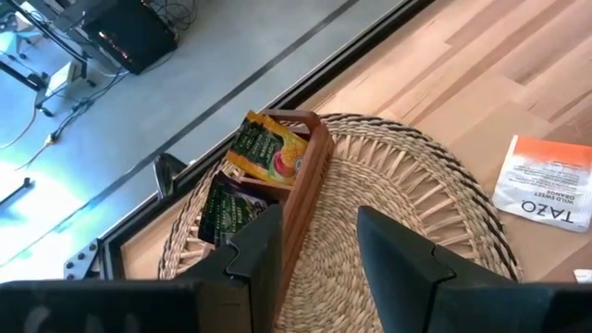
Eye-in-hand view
Checking: how far is the wooden box at pixel <301, 180> from my camera right now?
Answer:
0.30 m
Is pixel <45, 45> or is pixel <88, 131> the farther one from the camera?
Answer:
pixel <45, 45>
From where the camera sits, does pixel <248, 124> lie nearer than pixel <186, 16>?
Answer:
yep
Give me the direct distance from pixel <45, 45> to the wooden box at pixel <301, 180>.
Answer:
3.92 m
